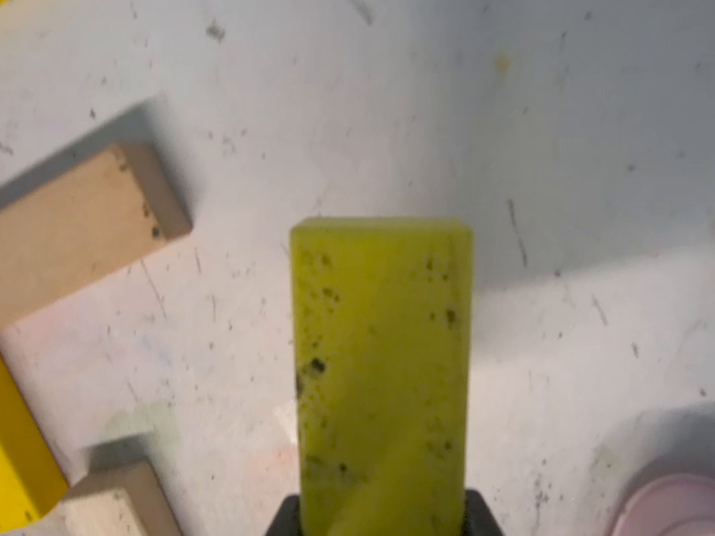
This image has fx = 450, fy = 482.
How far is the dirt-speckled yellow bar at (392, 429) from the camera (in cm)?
7.2
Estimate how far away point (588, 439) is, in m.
0.14
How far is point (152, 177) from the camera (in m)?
0.13
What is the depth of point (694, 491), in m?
0.13
